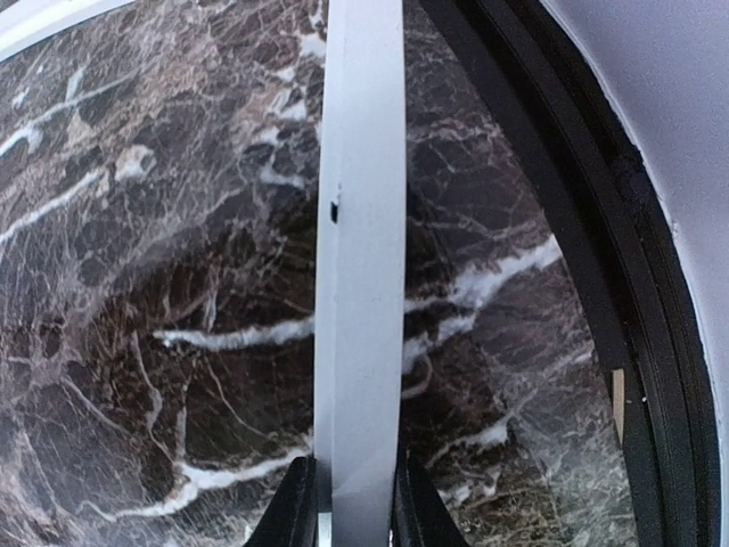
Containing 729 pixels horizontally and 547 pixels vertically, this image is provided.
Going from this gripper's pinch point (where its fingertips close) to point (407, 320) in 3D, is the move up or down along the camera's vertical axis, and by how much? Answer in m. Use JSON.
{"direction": "up", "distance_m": 0.040}

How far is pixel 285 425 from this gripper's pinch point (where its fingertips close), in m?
0.023

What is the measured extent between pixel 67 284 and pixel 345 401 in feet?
0.349

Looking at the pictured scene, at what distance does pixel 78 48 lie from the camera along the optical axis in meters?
0.115

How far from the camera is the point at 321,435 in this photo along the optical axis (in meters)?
0.082

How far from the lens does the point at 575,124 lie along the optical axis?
0.354 ft

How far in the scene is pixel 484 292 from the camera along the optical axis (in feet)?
0.314

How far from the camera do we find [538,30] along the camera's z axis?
130 mm

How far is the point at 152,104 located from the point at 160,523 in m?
0.144

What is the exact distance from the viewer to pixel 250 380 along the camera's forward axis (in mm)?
103

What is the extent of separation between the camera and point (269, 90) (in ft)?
0.342

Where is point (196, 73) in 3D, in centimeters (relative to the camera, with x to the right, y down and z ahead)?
(-5.1, -6.5, 10.7)

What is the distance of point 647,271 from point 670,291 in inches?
1.48

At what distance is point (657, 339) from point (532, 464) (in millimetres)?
61

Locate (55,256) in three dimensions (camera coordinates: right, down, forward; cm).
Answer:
(-10.8, -0.6, 11.3)

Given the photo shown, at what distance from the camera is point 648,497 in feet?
0.302

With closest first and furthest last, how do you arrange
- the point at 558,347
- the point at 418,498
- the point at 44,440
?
the point at 418,498
the point at 558,347
the point at 44,440

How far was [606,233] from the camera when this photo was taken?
10.5cm

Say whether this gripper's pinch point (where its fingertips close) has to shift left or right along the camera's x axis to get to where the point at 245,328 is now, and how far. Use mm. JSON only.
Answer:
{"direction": "left", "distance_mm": 30}

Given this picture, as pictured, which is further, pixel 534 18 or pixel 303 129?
pixel 534 18

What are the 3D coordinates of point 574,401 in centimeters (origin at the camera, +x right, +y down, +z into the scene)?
(6.1, 3.5, 9.2)

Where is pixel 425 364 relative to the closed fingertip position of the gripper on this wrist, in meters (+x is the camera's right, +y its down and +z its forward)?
(0.018, -0.029, 0.004)

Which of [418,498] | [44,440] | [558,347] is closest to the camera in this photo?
[418,498]

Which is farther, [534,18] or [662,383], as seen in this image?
[534,18]

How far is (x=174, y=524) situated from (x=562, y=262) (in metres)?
0.148

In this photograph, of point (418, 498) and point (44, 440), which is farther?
point (44, 440)

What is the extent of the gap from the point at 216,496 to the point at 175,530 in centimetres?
2.7
